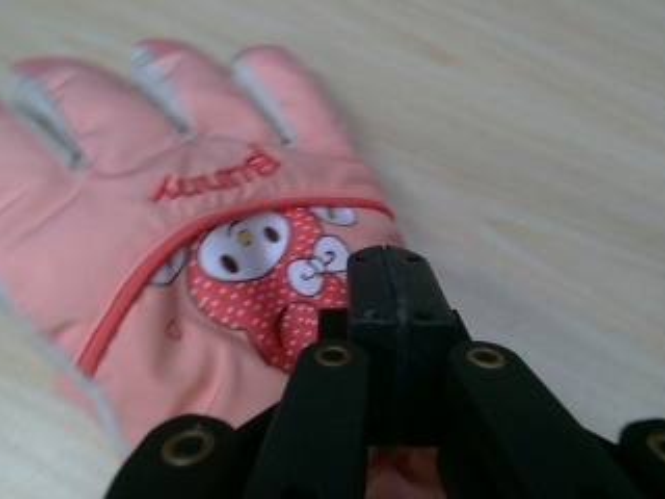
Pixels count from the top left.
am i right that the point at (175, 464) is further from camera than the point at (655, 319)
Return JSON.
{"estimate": false}
